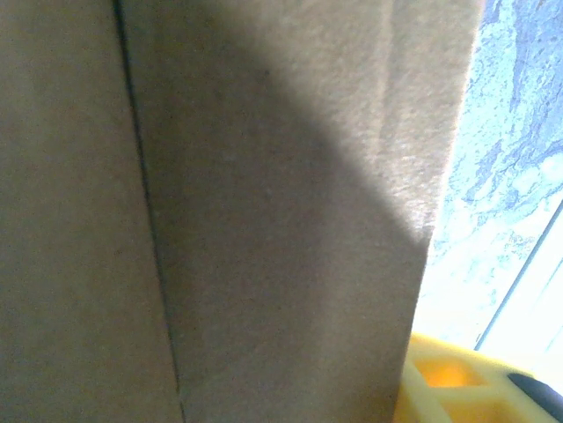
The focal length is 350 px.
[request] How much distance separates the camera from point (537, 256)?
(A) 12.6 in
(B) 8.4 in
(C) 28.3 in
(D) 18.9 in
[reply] (B)
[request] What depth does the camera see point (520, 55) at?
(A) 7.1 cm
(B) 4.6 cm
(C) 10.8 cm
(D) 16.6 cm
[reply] (D)
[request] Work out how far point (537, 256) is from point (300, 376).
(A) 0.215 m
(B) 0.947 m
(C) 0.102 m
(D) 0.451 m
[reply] (A)
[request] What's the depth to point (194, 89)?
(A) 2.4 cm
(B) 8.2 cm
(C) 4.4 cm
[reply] (C)
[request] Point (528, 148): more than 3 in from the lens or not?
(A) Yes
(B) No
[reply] (A)
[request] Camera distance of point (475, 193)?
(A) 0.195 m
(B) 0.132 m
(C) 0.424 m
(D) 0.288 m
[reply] (A)
